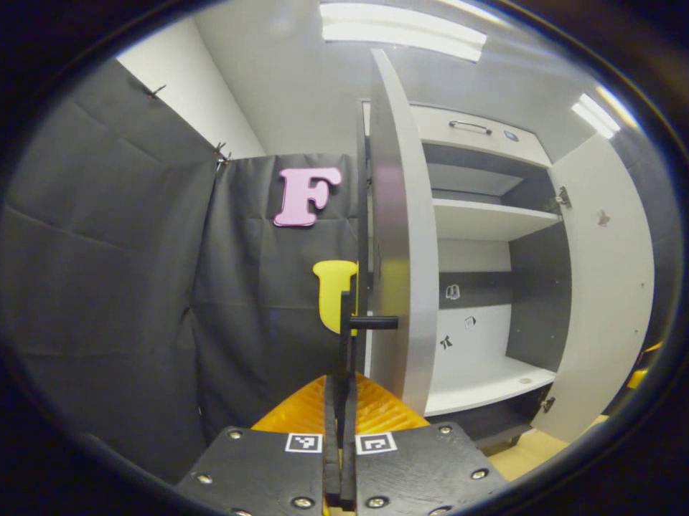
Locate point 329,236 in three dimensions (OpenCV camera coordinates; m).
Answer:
(-0.046, -0.074, 0.676)

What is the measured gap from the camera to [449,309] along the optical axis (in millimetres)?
442

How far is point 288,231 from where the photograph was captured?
2.259 feet

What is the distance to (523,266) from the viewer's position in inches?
15.24

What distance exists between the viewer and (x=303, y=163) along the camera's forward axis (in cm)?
73.5

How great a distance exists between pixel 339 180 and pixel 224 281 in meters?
0.529

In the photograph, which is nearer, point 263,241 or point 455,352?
point 455,352

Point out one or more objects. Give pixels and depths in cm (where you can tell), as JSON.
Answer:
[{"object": "dark handle", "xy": [372, 322], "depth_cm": 12.7}, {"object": "cabinet", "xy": [489, 143]}]

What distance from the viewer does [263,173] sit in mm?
730

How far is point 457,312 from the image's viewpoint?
0.440m

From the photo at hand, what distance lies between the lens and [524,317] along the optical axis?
14.30 inches

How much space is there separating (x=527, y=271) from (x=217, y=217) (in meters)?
0.894

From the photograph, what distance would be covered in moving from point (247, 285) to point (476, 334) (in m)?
0.649

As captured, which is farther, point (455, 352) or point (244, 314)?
point (244, 314)

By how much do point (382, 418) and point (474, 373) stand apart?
0.489 meters

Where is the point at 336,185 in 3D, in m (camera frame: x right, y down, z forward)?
(-0.023, -0.269, 0.712)

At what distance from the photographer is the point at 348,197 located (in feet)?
2.302
